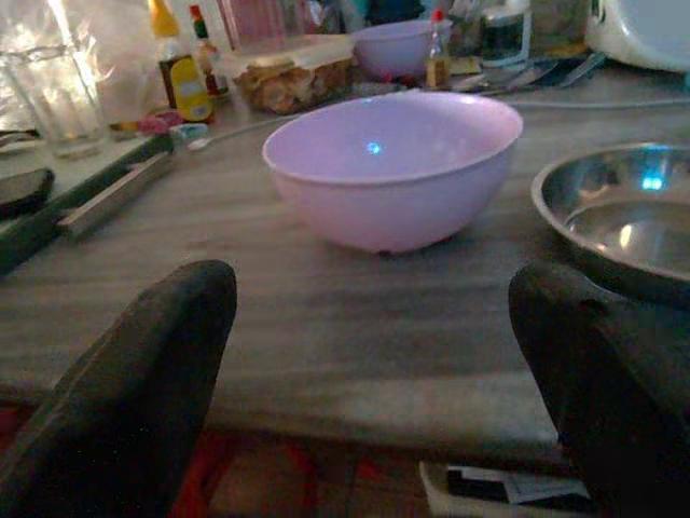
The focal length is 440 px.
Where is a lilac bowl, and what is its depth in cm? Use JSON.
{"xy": [392, 167], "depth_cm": 30.1}
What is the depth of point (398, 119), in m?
0.302
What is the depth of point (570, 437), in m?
0.076
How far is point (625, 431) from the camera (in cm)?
6.2
